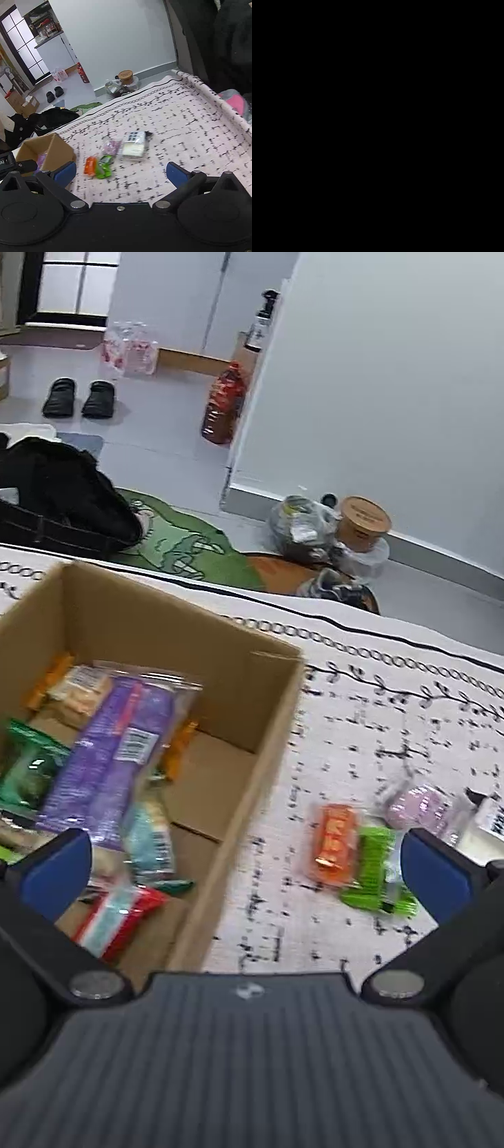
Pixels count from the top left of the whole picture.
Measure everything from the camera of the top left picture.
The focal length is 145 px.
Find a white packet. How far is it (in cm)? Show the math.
Position in the image: (135, 146)
Edges: (132, 158), (134, 131)
Apparent size = √((134 − 132)² + (158 − 131)²) = 27 px
Actual size ≈ 5.8 cm
Depth = focal length × actual size ÷ apparent size = 145 × 5.8 ÷ 27 = 31.1 cm
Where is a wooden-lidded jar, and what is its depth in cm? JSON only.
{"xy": [125, 77], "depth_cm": 120.6}
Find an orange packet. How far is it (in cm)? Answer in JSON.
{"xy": [90, 165], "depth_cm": 31.5}
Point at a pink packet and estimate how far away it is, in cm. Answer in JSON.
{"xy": [111, 147], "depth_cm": 32.8}
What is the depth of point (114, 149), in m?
0.323
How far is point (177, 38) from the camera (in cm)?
107.6
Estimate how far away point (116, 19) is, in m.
0.972
